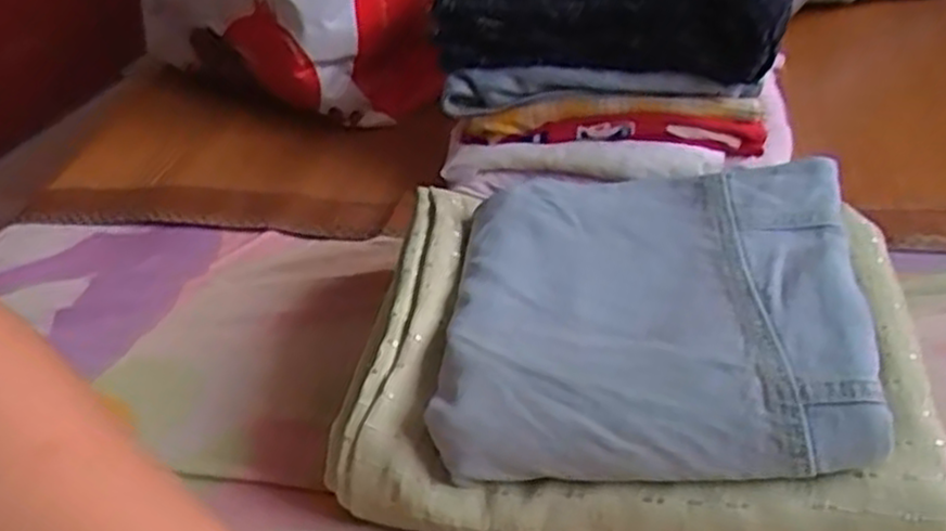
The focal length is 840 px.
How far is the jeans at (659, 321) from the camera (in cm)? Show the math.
Endpoints: (424, 414), (891, 411)
Physical size ~ 29.1 cm
Apparent size = sqrt((891 - 424)**2 + (414 - 411)**2) = 467 px
Distance from the camera = focal length * physical size / apparent size = 840 * 29.1 / 467 = 52.3 cm
